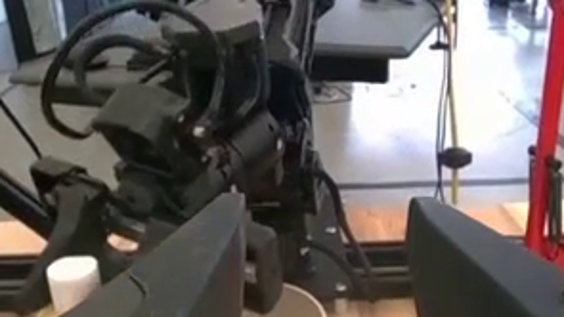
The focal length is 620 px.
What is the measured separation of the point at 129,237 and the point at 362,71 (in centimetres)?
63.1

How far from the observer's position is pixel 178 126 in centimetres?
34.7

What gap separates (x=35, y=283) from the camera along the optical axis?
1.133 ft

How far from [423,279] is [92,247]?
1.022 feet

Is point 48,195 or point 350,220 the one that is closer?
point 48,195

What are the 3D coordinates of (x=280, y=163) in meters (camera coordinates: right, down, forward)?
(-0.002, 0.004, 0.471)

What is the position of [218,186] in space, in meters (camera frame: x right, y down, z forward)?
(-0.039, 0.017, 0.381)

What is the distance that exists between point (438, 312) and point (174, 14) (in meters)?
0.32

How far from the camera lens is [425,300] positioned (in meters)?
0.10

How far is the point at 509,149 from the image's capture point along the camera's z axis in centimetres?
305.8

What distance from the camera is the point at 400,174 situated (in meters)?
2.80

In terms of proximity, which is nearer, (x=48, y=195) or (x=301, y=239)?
(x=48, y=195)

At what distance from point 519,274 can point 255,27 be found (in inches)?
12.82

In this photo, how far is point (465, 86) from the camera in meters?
4.03

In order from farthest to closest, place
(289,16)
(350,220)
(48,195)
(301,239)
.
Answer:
(350,220) → (301,239) → (289,16) → (48,195)

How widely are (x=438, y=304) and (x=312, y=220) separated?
546 mm

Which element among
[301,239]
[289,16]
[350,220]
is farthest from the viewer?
[350,220]

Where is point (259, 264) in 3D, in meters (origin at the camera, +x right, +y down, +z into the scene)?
(-0.012, 0.056, 0.327)

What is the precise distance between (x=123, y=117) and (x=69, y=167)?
3.12 inches

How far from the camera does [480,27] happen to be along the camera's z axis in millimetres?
5195

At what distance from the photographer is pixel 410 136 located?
3.25m

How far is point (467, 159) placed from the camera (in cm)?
116.1

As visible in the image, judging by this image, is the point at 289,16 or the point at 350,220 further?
the point at 350,220
